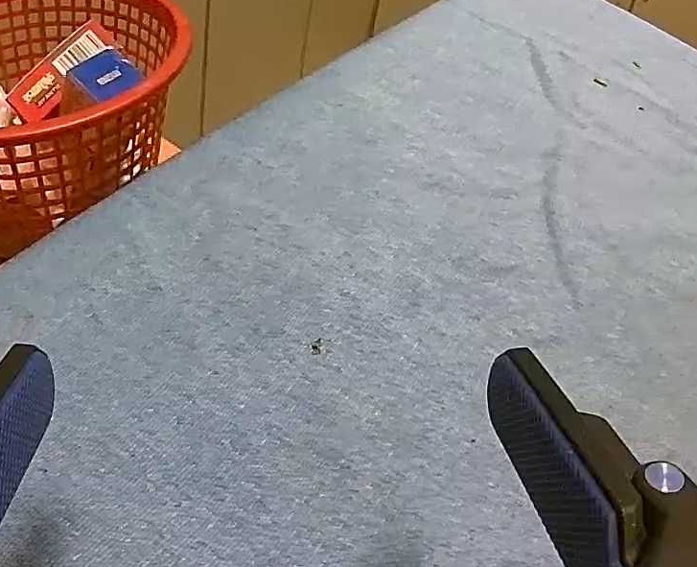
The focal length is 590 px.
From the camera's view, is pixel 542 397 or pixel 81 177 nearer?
pixel 542 397

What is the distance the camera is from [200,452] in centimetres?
16.8

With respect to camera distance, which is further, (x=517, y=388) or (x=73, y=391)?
(x=73, y=391)

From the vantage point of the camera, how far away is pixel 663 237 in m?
0.29

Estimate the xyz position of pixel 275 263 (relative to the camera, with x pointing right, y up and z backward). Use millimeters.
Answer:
(-28, 8, -224)

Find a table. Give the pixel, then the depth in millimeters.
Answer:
[474,294], 236 millimeters

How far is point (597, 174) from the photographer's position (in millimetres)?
316

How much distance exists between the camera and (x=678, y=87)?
1.439 ft

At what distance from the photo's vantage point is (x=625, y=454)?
0.08 meters

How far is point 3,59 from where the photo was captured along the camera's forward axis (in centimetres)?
36.9

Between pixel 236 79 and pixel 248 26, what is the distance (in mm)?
135

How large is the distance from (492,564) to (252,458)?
3.18 inches

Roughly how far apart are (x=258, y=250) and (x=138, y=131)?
14.3 centimetres

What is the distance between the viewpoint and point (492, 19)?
1.426ft

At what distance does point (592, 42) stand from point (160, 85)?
1.236 ft

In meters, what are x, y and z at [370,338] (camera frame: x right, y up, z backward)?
(0.008, -0.020, -0.210)

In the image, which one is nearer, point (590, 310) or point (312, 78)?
point (590, 310)

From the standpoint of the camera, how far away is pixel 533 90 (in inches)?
14.48
